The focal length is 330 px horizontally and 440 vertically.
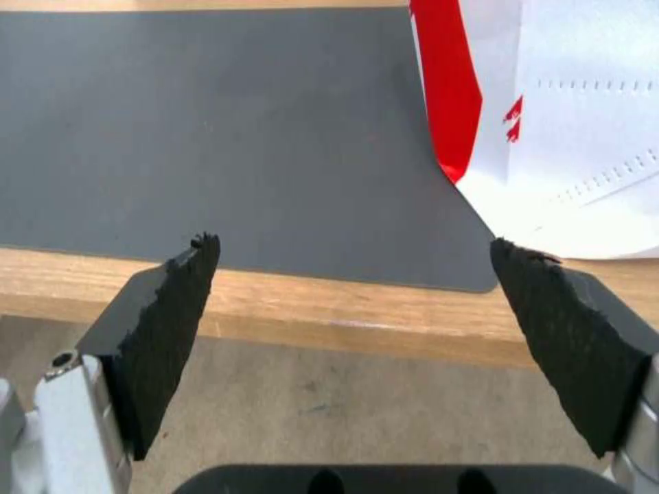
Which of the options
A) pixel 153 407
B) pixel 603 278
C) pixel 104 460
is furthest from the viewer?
pixel 603 278

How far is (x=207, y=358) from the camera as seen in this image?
930 mm

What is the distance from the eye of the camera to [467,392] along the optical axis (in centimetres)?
82.7

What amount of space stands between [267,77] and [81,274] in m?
0.22

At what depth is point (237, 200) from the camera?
0.809 feet

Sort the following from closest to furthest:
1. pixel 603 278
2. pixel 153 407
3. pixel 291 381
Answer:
pixel 153 407, pixel 603 278, pixel 291 381

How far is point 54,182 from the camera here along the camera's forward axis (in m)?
0.28

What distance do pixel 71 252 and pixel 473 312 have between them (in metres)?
0.27

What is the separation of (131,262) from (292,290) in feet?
0.37

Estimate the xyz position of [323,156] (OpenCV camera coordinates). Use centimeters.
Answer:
(-0.5, -5.6, 26.9)

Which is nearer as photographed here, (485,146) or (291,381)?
(485,146)

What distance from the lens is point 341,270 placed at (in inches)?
8.13

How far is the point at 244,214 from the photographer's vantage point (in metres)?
0.24

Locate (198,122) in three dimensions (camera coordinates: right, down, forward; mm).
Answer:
(-123, -88, 310)

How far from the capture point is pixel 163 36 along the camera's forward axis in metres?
0.42

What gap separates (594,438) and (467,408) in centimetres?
81.4

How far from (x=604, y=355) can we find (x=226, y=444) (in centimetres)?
85.7

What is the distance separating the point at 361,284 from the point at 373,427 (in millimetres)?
672

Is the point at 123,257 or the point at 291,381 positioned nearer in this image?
the point at 123,257

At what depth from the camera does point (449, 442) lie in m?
0.77

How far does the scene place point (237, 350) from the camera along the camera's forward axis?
3.111ft

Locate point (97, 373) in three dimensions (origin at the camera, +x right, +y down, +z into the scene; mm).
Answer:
(-47, 19, 67)
